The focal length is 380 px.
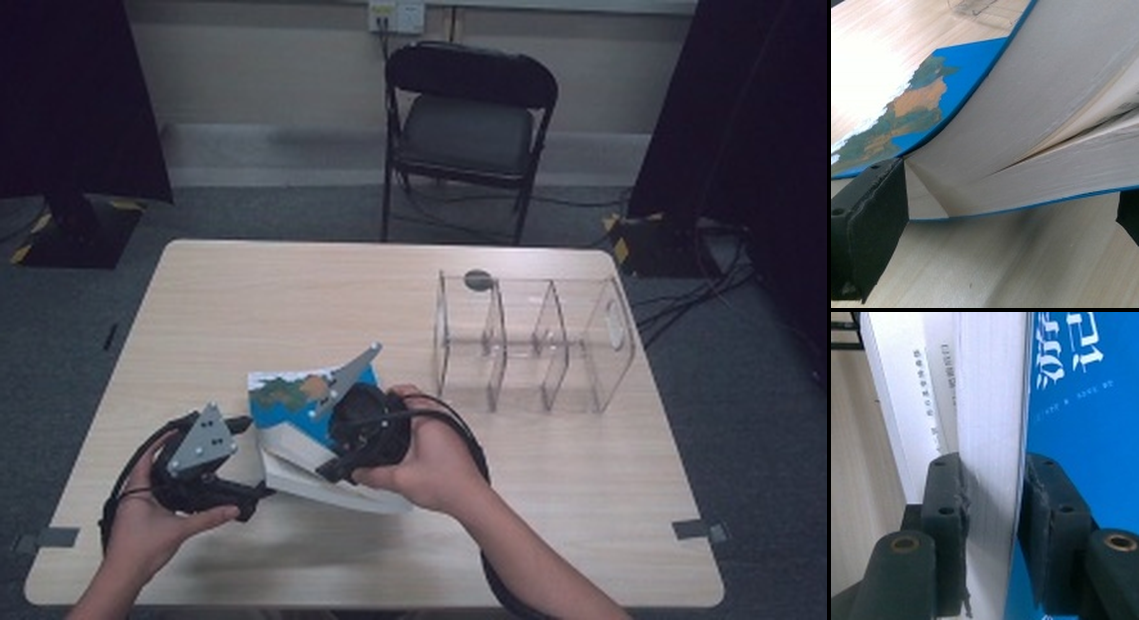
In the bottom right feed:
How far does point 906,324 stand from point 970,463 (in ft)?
0.224

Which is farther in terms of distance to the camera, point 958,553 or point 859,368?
point 859,368

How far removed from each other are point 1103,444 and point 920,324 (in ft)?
0.478

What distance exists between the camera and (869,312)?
129mm

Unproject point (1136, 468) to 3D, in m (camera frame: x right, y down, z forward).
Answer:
(0.092, 0.002, 0.235)

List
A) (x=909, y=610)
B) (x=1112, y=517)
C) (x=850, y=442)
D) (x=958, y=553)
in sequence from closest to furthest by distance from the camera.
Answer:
1. (x=909, y=610)
2. (x=958, y=553)
3. (x=1112, y=517)
4. (x=850, y=442)

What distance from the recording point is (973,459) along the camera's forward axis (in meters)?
0.095

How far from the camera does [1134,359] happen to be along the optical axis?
0.830ft

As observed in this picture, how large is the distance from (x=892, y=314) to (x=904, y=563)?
0.330 feet

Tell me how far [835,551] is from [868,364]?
134 millimetres

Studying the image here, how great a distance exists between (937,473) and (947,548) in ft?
0.078

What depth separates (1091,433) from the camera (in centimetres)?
23.9

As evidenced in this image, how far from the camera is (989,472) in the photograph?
94mm

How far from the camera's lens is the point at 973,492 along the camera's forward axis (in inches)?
3.91

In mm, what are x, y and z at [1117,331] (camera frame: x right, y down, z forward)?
(88, -90, 257)

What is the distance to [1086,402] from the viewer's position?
24.4 centimetres

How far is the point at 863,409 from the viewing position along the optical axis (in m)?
0.260

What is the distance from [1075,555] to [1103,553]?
0.011 meters

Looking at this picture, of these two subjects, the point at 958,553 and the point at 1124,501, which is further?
the point at 1124,501

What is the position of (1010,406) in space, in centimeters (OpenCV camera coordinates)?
(0.5, -1.3, 8.5)

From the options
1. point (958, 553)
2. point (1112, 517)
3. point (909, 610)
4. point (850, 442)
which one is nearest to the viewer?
point (909, 610)

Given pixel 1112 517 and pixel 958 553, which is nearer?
pixel 958 553

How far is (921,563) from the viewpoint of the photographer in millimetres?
64
